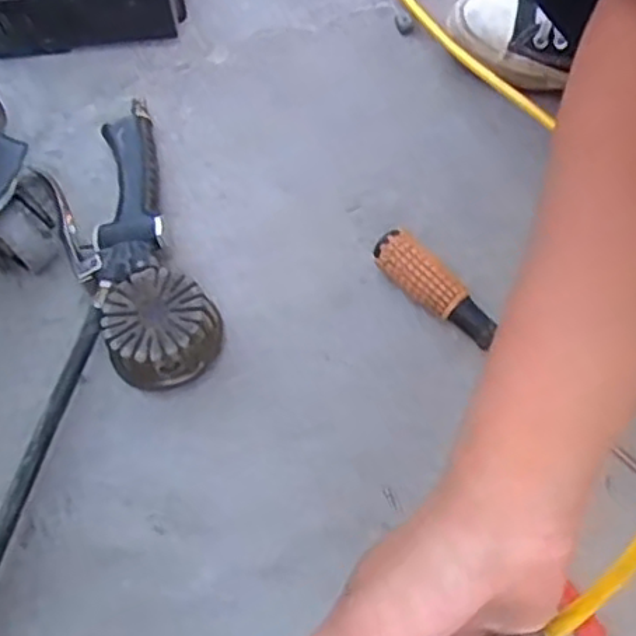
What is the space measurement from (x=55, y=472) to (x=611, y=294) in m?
0.364

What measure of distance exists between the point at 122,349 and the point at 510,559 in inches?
11.29

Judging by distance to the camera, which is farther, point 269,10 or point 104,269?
point 269,10

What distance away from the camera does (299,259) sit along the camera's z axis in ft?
1.894

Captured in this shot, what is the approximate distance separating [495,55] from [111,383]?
1.259 feet

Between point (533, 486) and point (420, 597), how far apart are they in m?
0.057

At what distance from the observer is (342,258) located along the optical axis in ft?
1.888

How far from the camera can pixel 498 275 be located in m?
0.570

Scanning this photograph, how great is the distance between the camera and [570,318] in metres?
0.299

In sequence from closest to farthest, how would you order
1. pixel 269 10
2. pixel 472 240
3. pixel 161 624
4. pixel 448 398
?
pixel 161 624 < pixel 448 398 < pixel 472 240 < pixel 269 10

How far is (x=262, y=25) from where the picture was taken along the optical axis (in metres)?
0.680

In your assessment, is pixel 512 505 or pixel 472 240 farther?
pixel 472 240

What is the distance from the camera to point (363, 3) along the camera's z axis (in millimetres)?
684

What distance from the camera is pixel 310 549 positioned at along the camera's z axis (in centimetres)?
49.0

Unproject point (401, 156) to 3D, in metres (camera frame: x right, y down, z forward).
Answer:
(0.065, -0.127, 0.607)

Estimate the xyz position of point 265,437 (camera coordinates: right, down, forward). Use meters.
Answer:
(-0.033, 0.076, 0.525)

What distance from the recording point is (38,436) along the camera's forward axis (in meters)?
0.499

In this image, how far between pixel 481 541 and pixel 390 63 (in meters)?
0.460

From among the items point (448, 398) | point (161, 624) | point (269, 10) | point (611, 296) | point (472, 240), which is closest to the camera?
point (611, 296)

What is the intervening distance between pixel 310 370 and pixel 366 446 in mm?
64

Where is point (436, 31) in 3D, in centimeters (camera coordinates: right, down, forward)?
(9.9, -24.0, 63.8)

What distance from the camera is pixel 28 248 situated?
21.50 inches

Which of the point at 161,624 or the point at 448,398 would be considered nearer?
the point at 161,624
